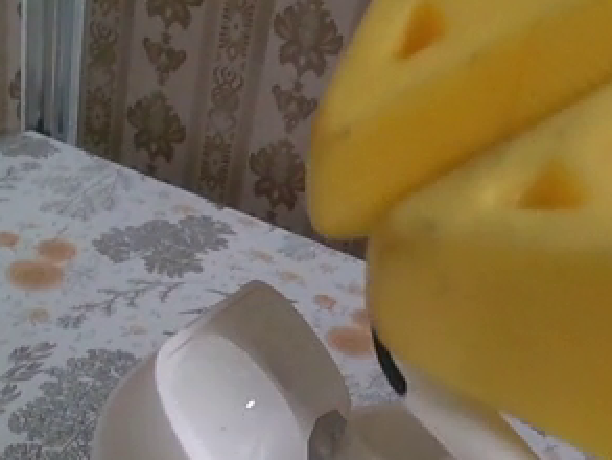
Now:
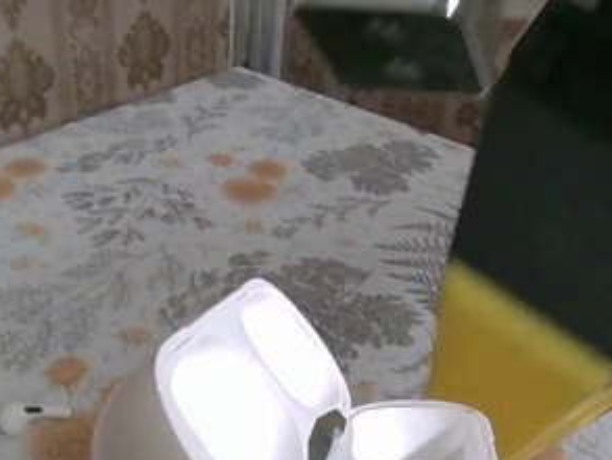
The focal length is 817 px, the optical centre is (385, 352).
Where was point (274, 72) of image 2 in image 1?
[70, 137]
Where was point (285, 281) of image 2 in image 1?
[70, 376]
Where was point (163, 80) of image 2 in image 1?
out of view
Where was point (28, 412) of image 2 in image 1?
out of view
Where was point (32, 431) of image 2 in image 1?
out of view
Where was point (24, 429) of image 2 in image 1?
out of view
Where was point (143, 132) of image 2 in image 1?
out of view
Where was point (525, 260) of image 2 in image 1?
out of view
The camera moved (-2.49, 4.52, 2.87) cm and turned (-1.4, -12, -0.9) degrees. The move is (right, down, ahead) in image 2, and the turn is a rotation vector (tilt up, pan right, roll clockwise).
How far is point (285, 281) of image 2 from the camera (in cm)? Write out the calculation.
In image 1: (70, 376)
Lens distortion: small
Without the rotation = (70, 376) rotated by (1.4, 12, 0.9) degrees = (254, 352)
Parallax in y = 352 − 281 = 71 px
Pixels from centre = 352 − 352 = 0 px
Depth = (focal length × move down − pixels from centre × move ahead) ÷ parallax = (817 × 4.52 − 0 × 2.87) ÷ 71 = (3692.84 − 0) ÷ 71 = 3692.84 ÷ 71 = 52.0 cm
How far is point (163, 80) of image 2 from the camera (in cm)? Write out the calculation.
In image 1: out of view, so can't triangulate
Depth ≈ 78.6 cm
